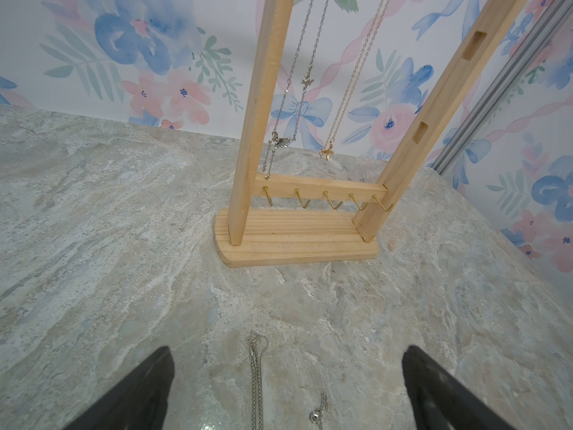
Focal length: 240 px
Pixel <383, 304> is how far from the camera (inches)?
Around 12.4 inches.

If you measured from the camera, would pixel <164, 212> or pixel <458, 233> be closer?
Pixel <164, 212>.

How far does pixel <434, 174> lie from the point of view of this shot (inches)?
Around 27.4 inches.

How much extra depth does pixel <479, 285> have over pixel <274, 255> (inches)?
Around 3.7 inches.

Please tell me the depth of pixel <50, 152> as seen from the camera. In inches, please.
Around 13.3 inches.

